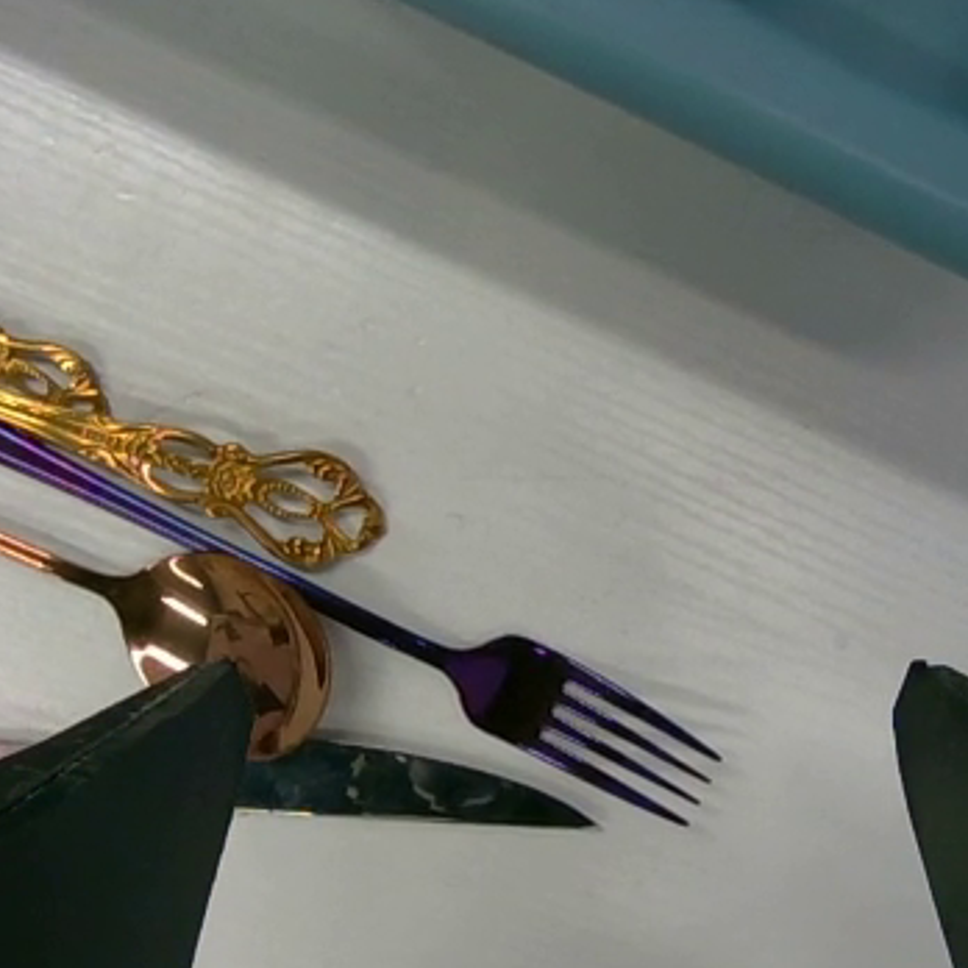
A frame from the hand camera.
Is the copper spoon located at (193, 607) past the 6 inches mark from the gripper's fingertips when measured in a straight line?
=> nope
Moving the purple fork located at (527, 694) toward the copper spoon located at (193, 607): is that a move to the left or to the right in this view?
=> left
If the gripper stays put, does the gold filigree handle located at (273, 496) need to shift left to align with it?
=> nope
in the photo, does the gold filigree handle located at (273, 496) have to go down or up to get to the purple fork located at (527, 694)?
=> down
